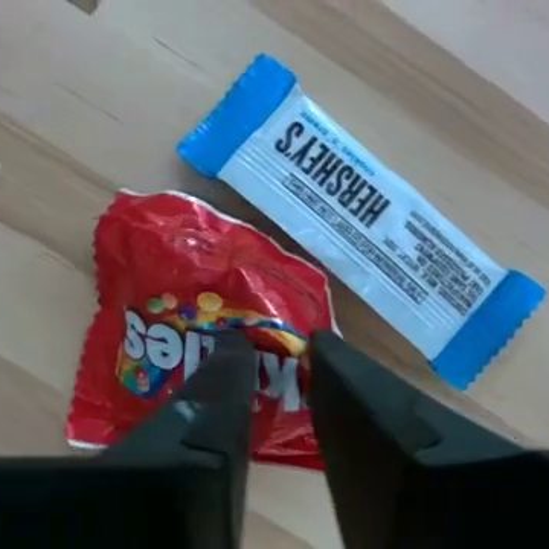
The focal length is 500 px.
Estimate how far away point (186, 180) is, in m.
0.129
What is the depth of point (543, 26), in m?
0.126
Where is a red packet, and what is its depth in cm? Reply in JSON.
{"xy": [192, 343], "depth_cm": 10.8}
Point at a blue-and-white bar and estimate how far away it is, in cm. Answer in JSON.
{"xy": [360, 215], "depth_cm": 12.0}
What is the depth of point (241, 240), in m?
0.113
